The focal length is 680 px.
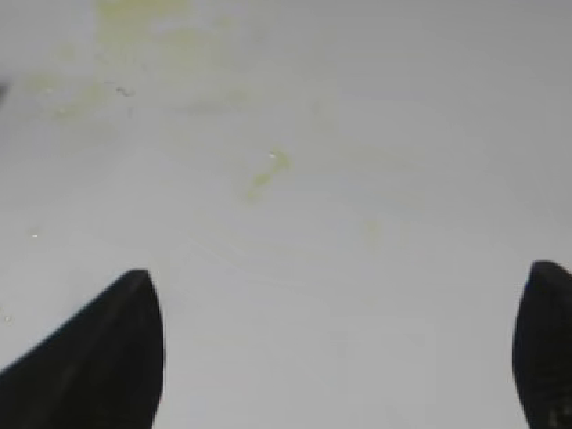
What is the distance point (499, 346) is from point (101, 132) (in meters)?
0.263

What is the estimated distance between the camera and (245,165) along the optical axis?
1.348 feet

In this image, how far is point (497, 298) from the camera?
0.357 metres

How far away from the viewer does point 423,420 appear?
320 mm

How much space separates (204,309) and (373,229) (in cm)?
10.3

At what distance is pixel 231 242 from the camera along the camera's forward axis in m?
0.378

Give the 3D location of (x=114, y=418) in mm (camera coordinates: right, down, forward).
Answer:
(-24, 29, 101)

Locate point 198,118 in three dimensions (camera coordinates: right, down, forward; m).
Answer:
(-0.055, -0.061, 0.434)

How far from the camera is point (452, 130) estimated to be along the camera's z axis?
1.408ft

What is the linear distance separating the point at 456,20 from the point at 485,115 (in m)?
0.102

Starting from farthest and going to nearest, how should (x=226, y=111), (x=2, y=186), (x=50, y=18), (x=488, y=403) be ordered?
1. (x=50, y=18)
2. (x=226, y=111)
3. (x=2, y=186)
4. (x=488, y=403)

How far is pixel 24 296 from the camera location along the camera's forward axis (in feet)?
1.178

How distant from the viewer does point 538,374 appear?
10.9 centimetres

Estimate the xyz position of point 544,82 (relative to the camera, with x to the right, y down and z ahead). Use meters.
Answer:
(0.181, -0.092, 0.458)

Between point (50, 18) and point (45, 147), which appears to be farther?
point (50, 18)

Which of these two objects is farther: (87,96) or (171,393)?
(87,96)

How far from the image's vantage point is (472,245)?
1.236ft

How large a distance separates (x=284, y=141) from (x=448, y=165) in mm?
103

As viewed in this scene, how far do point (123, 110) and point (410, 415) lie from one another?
0.255 meters

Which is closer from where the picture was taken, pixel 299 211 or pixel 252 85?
pixel 299 211

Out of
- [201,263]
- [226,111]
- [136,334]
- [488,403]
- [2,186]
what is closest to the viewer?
[136,334]

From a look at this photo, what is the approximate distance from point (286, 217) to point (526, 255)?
137 millimetres

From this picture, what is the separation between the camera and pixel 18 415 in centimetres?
8.0
